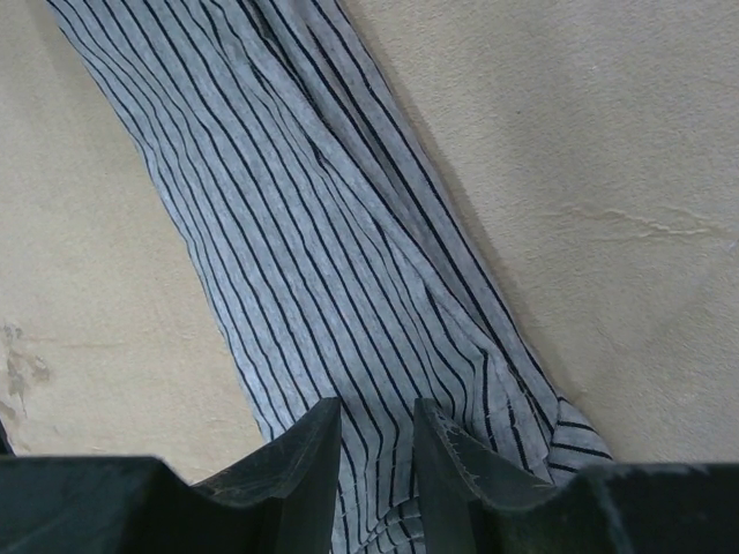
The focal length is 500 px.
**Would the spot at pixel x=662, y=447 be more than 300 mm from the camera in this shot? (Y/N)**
N.

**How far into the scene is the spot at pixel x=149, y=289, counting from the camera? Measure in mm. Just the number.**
200

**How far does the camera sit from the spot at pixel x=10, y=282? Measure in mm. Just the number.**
236

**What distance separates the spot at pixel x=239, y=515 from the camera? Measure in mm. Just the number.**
46

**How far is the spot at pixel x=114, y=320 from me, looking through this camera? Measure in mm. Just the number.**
212

